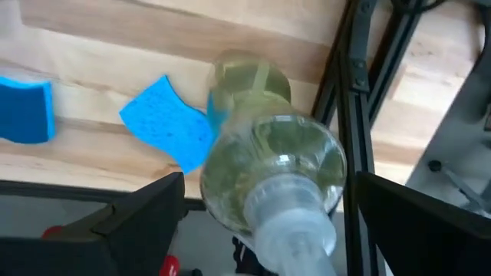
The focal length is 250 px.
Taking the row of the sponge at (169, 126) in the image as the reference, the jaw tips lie below it.
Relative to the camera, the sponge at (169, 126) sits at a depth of 28 cm.
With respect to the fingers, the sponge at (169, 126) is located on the left.
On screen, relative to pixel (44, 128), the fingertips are lower.
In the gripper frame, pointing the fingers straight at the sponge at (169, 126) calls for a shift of 10 cm to the left and 3 cm down.
